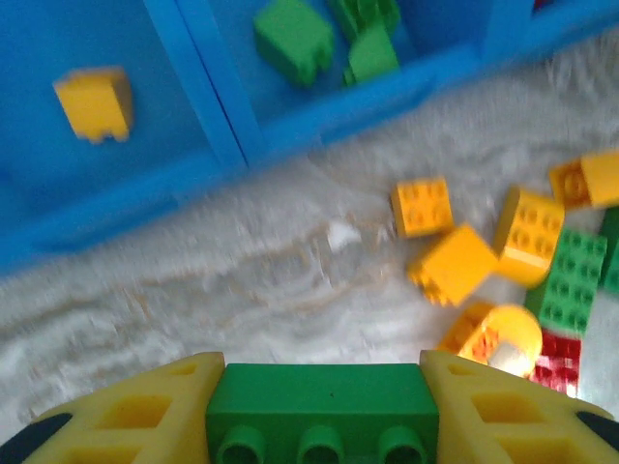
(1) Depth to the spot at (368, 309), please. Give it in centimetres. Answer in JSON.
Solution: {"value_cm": 25}
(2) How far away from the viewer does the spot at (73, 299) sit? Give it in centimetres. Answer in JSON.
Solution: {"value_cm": 24}
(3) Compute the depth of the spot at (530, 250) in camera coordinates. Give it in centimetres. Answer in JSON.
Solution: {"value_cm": 24}
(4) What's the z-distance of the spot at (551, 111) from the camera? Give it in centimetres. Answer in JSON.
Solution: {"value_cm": 27}
